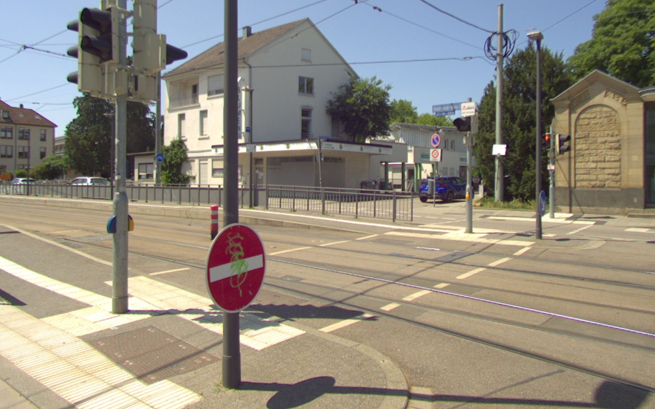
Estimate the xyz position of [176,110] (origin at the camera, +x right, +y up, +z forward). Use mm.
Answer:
(-12994, 7882, 39851)

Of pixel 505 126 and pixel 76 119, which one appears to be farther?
pixel 76 119

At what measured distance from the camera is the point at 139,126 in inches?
2291

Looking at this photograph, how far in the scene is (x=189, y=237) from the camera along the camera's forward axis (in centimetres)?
1180

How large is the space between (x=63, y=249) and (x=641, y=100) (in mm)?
19226

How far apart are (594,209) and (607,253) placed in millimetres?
10505

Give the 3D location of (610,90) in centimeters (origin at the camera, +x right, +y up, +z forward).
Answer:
(1061, 420, 1848)

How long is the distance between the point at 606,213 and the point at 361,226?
1051 cm

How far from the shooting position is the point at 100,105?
183 feet

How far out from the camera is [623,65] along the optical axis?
31.6m

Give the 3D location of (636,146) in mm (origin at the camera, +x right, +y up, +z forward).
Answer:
(11167, 2059, 18015)

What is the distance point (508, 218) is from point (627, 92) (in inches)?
241

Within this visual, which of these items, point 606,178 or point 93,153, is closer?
point 606,178

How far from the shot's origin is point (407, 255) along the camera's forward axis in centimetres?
952

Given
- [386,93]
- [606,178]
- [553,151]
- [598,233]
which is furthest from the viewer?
[386,93]

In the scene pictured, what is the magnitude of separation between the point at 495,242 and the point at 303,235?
468 centimetres

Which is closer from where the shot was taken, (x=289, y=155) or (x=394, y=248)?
(x=394, y=248)

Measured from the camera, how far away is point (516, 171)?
2165 cm

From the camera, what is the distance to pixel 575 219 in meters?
18.0

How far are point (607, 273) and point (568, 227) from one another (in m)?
7.80

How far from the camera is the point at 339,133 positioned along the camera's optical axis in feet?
133

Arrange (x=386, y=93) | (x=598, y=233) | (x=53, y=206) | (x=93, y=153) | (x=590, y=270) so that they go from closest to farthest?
1. (x=590, y=270)
2. (x=598, y=233)
3. (x=53, y=206)
4. (x=386, y=93)
5. (x=93, y=153)

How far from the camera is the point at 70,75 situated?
4.58 m
